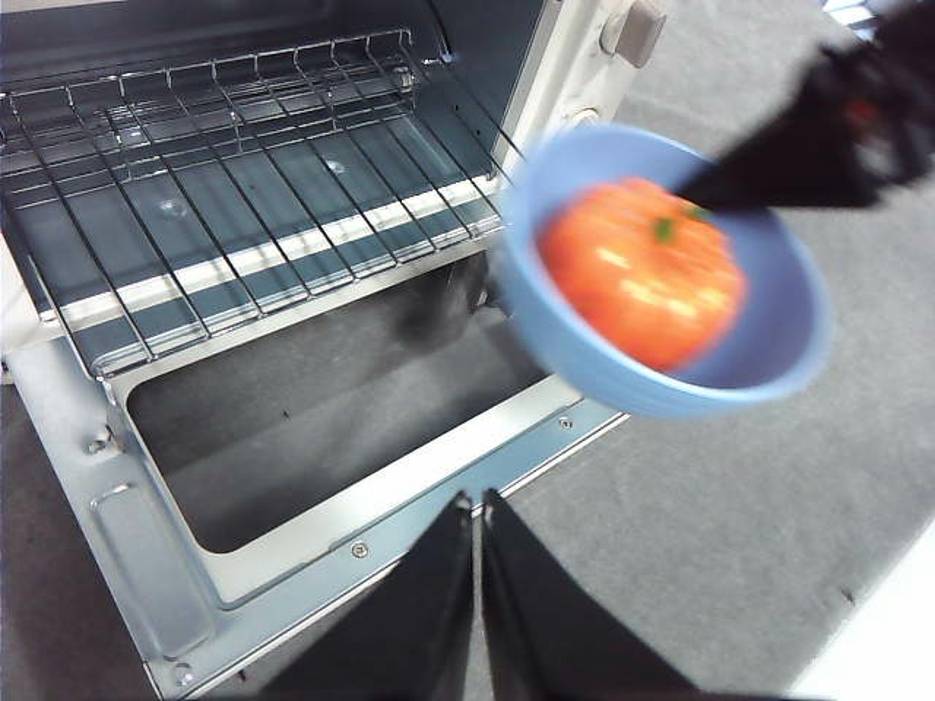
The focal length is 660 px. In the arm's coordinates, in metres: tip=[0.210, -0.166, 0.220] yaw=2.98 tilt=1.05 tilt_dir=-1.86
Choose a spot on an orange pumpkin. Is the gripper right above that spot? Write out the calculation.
Orange pumpkin: at (645, 270)
Going straight down, the gripper lands: below the image
Offset right in the image ~ 0.075 m
Offset up in the image ~ 0.120 m
Image right, in the arm's axes = (cos(yaw), sin(yaw)) = (cos(2.98), sin(2.98)) = (-0.987, 0.161)
Image up, in the arm's axes = (-sin(yaw), cos(yaw)) = (-0.161, -0.987)
Move = offset right * image right + offset up * image up = 0.075 * (-0.987, 0.161) + 0.120 * (-0.161, -0.987) = (-0.093, -0.106) m
Target = tip + move = (0.210, -0.166) + (-0.093, -0.106) = (0.117, -0.272) m
Distance to move = sqrt((-0.093)**2 + (-0.106)**2) = 0.141 m
Lined up (within 0.02 m)? 0.141 >= 0.02, so no
